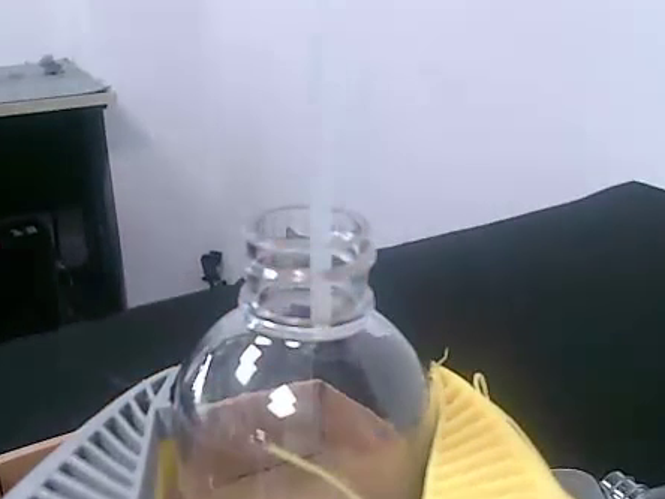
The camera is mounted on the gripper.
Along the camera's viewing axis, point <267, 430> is 0.10 meters out.
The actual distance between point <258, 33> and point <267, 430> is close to 1.41 meters.
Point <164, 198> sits 1.83 meters from the camera.
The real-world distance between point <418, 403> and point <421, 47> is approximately 0.99 meters.
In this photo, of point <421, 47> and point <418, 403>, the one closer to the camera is point <418, 403>.
